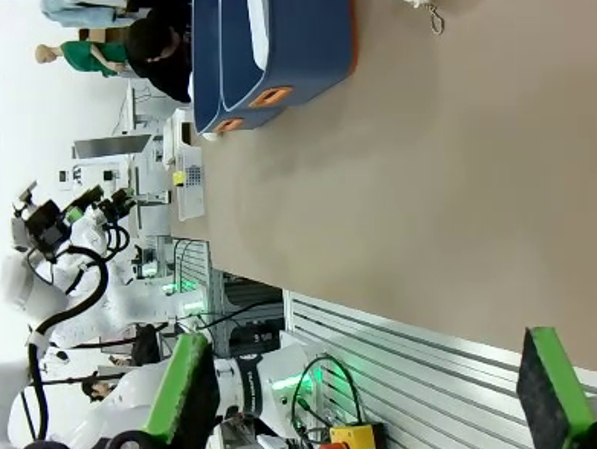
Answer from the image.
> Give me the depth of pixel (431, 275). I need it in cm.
43.5 cm from the camera.
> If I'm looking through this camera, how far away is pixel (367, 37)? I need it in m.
About 0.509 m from the camera.
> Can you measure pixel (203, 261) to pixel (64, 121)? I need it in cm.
I get 328.3 cm.
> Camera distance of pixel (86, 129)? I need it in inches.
That's 188.7 in.
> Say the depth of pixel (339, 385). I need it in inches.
Somewhere near 37.9 in.
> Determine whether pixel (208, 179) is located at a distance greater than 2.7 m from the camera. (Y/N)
N
